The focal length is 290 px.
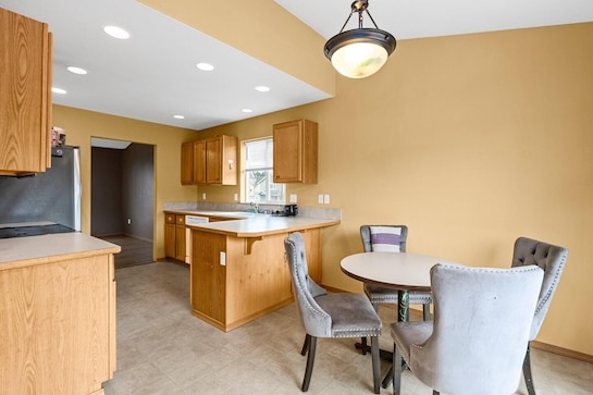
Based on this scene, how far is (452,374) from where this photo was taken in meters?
1.25

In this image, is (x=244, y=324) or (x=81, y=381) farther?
(x=244, y=324)

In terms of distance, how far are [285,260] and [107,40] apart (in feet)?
8.08

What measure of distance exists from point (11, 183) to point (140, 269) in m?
2.04

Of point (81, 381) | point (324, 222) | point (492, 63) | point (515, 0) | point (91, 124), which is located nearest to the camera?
point (81, 381)

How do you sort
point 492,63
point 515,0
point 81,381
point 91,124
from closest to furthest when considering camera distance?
point 81,381 → point 515,0 → point 492,63 → point 91,124

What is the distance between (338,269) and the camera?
3504 mm

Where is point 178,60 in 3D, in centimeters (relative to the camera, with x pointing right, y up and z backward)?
(-102, 119, -252)

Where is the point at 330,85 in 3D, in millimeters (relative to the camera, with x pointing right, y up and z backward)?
(406, 1336, -3399)

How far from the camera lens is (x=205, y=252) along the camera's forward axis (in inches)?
110

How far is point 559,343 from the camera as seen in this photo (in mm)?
2292

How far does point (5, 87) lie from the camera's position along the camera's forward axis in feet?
4.85

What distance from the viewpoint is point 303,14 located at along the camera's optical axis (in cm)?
273

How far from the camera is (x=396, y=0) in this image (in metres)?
2.29

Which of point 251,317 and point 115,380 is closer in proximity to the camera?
point 115,380

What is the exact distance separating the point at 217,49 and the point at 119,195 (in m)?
6.98

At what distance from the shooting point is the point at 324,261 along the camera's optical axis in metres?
3.67

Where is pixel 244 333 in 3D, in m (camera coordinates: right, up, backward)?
(-0.46, -1.20, -2.58)

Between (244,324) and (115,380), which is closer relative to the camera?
(115,380)

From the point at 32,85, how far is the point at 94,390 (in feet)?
5.74

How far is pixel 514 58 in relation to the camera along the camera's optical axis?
7.84ft

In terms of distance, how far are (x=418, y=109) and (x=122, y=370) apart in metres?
3.34

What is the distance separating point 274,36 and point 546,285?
9.03ft
